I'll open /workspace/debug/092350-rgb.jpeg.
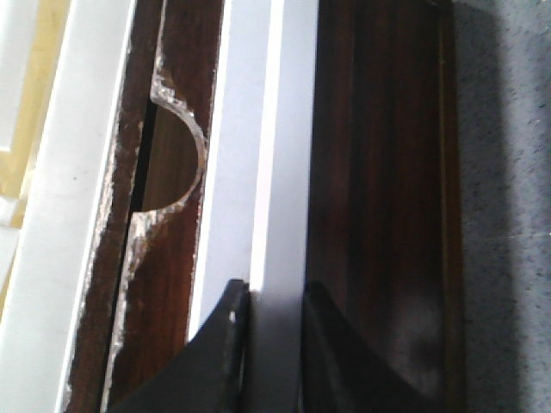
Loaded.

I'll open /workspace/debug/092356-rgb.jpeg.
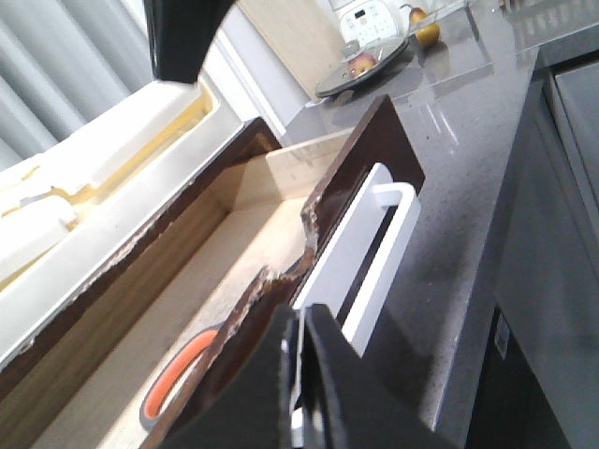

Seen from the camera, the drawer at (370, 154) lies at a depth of 31.1 centimetres.
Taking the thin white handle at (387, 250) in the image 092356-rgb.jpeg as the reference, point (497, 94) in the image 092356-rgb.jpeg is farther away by 43.9 centimetres.
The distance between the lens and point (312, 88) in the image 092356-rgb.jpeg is 122.7 centimetres.
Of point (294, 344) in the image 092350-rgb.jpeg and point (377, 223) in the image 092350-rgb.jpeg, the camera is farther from point (377, 223) in the image 092350-rgb.jpeg.
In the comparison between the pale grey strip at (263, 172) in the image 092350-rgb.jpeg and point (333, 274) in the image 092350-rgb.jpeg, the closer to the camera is the pale grey strip at (263, 172) in the image 092350-rgb.jpeg.
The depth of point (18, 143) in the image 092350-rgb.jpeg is 19.1 centimetres.
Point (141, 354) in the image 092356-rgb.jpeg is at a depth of 36.2 centimetres.
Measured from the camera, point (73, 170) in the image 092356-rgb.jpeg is 31.0 centimetres away.
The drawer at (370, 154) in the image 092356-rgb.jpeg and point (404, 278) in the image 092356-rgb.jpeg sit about 18.8 centimetres from each other.
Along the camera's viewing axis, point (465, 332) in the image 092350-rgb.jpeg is 25.0 centimetres out.
